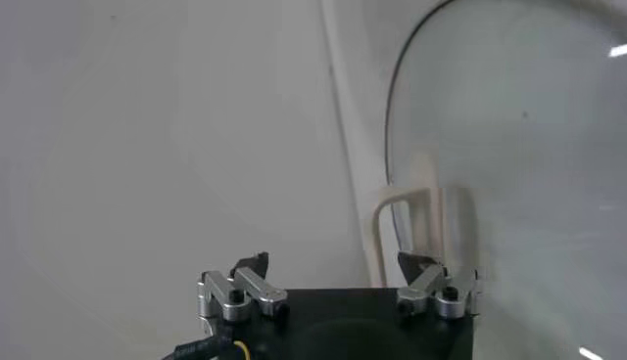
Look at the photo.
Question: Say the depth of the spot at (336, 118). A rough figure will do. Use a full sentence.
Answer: The distance between the lens and the spot at (336, 118) is 551 mm.

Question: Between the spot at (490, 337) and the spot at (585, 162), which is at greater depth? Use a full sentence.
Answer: Between the spot at (490, 337) and the spot at (585, 162), the more distant from the lens is the spot at (490, 337).

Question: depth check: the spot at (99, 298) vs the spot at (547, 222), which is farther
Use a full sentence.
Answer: Of the spot at (99, 298) and the spot at (547, 222), the one sitting further away is the spot at (99, 298).

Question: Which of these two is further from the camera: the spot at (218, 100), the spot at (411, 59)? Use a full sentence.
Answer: Seen from the camera, of the spot at (218, 100) and the spot at (411, 59) the further one is the spot at (218, 100).

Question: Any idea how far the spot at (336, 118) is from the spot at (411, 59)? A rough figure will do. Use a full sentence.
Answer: The spot at (336, 118) and the spot at (411, 59) are 307 mm apart.

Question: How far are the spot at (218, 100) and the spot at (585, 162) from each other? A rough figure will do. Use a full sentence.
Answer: The 3D distance between the spot at (218, 100) and the spot at (585, 162) comes to 488 mm.

